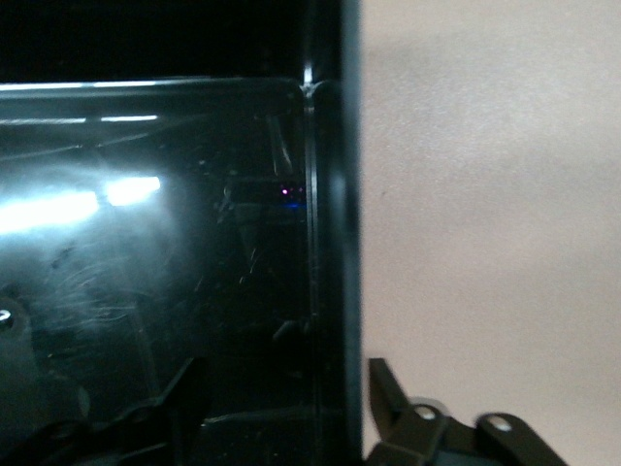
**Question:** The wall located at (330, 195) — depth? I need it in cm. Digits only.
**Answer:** 17.7

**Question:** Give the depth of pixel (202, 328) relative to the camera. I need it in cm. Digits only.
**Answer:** 18.3

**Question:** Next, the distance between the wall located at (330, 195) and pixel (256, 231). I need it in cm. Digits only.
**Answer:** 3.9

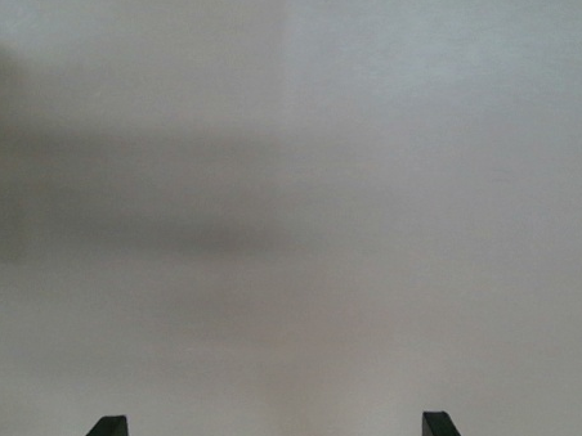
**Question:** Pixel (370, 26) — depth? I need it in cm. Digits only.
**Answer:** 51.2

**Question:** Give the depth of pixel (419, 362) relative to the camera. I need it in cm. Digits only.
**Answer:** 60.9

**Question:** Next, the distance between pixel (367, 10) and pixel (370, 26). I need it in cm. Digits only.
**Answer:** 1.5

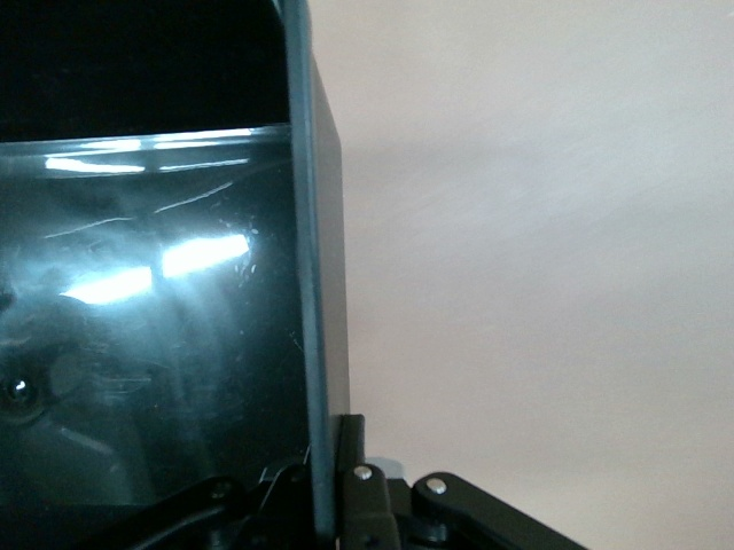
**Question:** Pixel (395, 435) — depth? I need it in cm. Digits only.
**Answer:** 34.1

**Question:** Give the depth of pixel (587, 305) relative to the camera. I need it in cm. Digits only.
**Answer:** 33.6

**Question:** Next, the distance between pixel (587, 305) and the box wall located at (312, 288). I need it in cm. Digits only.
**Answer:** 29.8

